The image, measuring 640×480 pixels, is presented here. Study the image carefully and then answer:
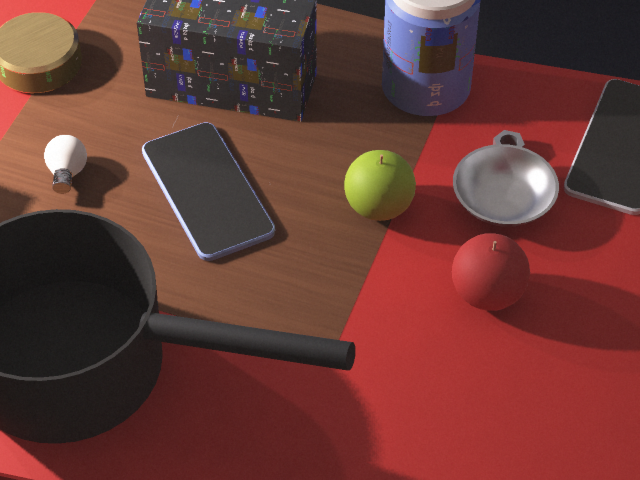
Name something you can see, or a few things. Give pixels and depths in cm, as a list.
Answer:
- box [231,54]: 139.5 cm
- bulb [65,161]: 137.3 cm

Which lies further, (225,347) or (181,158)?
(181,158)

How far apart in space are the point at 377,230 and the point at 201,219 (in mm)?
158

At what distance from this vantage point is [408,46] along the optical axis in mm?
1380

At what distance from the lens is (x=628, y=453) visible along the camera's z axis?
1217mm

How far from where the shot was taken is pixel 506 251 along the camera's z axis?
1.270 metres

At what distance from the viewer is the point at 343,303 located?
1311 mm

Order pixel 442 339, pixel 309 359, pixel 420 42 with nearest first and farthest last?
pixel 309 359 < pixel 442 339 < pixel 420 42

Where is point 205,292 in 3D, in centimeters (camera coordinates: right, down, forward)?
(-10.0, 4.6, 131.8)

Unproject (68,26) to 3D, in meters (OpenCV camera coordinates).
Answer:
(-0.246, -0.208, 1.478)

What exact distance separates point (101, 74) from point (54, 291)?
0.885 ft

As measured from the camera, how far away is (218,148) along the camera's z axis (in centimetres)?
141.3

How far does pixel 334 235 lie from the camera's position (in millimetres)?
1358

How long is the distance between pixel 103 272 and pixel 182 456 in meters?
0.186

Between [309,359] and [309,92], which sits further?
[309,92]

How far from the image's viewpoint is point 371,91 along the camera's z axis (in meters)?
1.471

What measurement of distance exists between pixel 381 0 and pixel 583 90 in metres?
1.218

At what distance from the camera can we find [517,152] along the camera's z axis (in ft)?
4.566
